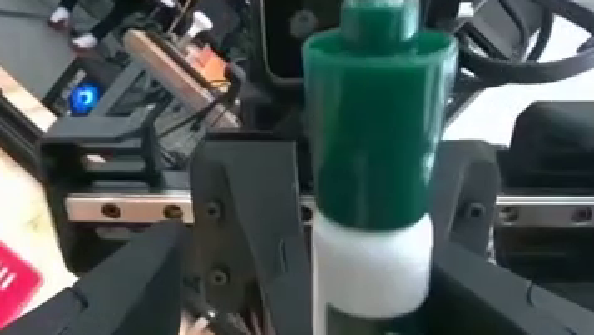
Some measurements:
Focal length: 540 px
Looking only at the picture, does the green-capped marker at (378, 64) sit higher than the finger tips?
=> Yes.
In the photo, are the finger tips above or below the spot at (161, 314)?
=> Above.
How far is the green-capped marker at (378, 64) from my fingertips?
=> Around 5.7 centimeters.
